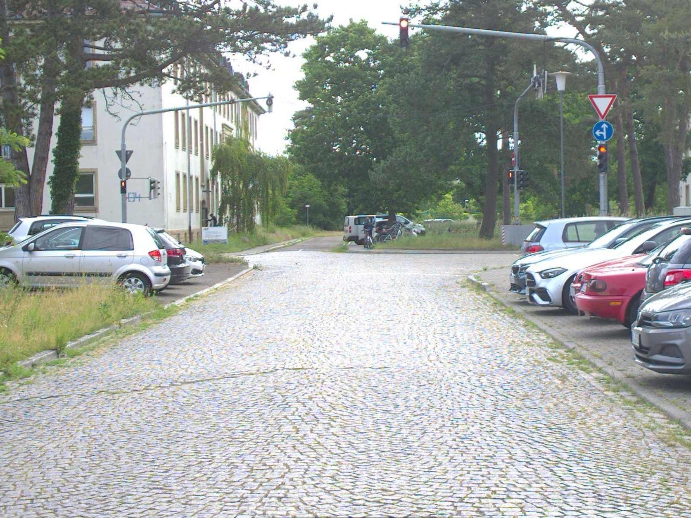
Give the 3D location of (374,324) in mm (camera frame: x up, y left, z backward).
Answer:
(-911, -402, -20767)

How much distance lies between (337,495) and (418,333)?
438 inches

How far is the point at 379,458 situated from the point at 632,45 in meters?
53.5

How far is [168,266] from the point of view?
2765 centimetres

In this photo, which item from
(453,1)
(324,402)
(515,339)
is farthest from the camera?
(453,1)

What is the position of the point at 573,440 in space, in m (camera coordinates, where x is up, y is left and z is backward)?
(-1.23, -1.56, -10.10)

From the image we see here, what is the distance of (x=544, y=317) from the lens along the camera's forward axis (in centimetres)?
2242

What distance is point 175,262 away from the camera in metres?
28.0

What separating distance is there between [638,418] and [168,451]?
397 cm

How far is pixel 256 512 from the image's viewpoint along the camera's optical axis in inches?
299

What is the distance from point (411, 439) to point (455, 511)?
8.04 feet

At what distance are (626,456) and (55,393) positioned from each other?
5939 mm

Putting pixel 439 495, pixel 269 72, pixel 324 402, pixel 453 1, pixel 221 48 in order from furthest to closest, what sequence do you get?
pixel 453 1, pixel 221 48, pixel 269 72, pixel 324 402, pixel 439 495

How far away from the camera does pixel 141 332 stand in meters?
20.8

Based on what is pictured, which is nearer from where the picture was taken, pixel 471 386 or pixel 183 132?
pixel 471 386

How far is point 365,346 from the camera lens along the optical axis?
1723cm

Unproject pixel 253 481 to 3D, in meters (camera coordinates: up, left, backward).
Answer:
(-1.26, 0.52, -8.43)

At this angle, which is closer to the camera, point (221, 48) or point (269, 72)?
point (269, 72)

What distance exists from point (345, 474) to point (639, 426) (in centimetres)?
334

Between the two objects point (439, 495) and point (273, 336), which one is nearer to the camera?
point (439, 495)

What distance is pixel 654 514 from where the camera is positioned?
7.59 meters

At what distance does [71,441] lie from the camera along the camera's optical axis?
34.0 feet

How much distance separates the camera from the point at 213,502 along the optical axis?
778cm
